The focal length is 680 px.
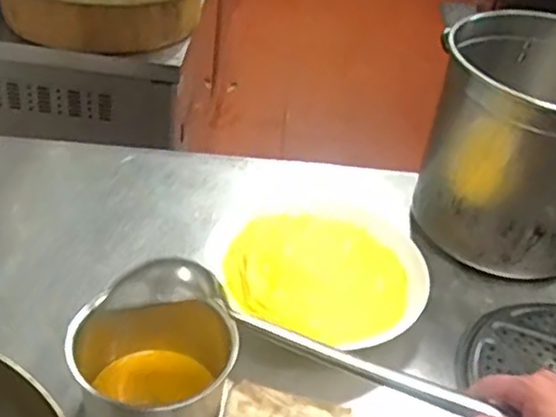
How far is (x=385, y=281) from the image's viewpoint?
3.044ft

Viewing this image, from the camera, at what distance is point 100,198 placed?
1113 millimetres

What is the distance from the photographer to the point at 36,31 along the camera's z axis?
1.53 meters

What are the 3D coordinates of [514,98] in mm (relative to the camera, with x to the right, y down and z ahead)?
(299, -139, 867)

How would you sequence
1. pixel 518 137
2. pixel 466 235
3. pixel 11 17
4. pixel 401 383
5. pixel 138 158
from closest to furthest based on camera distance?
pixel 401 383 < pixel 518 137 < pixel 466 235 < pixel 138 158 < pixel 11 17

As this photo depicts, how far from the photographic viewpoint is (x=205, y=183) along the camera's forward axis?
1.16 m

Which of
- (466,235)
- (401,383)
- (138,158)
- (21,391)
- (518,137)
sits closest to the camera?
(21,391)

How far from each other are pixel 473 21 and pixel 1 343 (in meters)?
0.81

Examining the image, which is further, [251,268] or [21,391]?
[251,268]

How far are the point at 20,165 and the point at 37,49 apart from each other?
1.568ft

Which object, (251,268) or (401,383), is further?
(251,268)

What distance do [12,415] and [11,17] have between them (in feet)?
4.16

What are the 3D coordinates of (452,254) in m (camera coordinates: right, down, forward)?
(0.264, 0.070, 1.035)

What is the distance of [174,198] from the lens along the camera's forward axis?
1.12 metres

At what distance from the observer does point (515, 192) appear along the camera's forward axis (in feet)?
3.19

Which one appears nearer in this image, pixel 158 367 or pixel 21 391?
pixel 21 391

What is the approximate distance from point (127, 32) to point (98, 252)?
67.7 cm

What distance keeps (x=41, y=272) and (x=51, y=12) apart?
77.7 centimetres

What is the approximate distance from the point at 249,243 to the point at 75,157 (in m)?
0.43

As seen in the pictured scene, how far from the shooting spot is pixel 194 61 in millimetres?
2804

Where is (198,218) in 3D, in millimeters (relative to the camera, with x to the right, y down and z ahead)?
(-129, 16, 1088)

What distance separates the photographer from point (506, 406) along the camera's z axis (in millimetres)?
597

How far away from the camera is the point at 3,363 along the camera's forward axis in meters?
0.49
